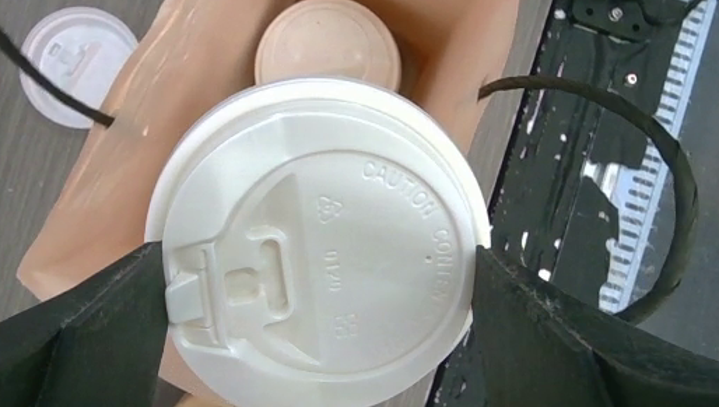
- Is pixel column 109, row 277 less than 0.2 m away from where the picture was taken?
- yes
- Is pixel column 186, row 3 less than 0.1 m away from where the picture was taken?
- no
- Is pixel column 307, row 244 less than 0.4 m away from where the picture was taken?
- yes
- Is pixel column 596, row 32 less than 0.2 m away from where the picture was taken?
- no
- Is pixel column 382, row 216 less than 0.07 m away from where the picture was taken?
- no
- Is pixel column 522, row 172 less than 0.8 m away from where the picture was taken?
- yes
